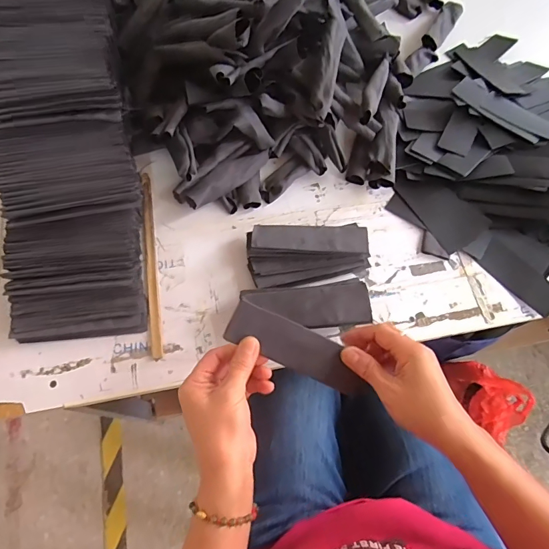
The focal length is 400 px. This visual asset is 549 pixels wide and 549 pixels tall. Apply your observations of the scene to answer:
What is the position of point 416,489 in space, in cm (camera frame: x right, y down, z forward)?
(17.7, 26.9, 49.7)

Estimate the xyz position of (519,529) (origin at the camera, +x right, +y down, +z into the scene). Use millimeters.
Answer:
(203, 212, 331)

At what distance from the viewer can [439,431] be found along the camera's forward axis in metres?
0.345

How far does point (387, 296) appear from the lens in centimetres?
53.7

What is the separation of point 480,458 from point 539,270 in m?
0.320

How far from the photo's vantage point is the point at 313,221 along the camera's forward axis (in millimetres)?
575

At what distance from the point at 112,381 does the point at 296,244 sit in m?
0.280

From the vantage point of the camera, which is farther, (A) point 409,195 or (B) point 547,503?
(A) point 409,195

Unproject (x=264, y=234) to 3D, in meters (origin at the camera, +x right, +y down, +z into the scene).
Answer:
(-0.013, -0.052, 0.518)

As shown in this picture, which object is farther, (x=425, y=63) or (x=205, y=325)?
(x=425, y=63)

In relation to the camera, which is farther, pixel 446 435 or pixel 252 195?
pixel 252 195

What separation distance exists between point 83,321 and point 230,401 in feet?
0.811

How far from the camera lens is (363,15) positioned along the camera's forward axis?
610 millimetres

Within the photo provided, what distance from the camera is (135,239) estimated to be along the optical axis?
499 mm

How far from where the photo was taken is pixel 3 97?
1.559 feet

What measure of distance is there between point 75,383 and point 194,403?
0.645ft

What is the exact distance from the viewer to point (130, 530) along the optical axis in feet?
3.485

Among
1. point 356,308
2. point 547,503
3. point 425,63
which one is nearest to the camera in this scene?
point 547,503

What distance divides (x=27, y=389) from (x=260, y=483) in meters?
0.296

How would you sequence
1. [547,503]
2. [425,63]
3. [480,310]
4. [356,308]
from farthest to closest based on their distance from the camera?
[425,63] > [480,310] > [356,308] > [547,503]

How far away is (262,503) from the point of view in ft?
1.537

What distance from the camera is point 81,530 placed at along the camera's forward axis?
42.11 inches

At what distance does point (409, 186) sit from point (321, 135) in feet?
0.489
